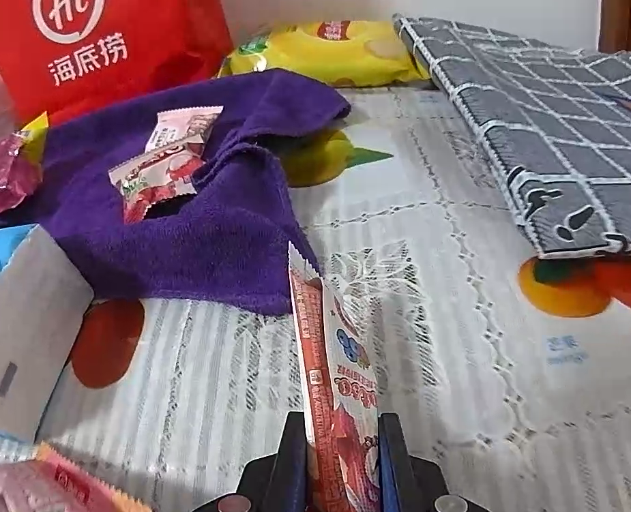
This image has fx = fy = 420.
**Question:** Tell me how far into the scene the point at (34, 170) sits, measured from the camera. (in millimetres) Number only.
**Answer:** 294

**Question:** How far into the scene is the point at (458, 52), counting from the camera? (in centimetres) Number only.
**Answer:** 25.8

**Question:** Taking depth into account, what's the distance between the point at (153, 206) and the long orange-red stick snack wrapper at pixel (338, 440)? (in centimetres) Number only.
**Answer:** 17.7

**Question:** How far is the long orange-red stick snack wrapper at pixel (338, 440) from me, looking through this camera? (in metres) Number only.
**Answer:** 0.098

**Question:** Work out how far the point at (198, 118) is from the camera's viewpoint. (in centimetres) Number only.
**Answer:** 29.0

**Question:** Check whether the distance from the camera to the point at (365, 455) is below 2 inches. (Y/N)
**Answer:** N.

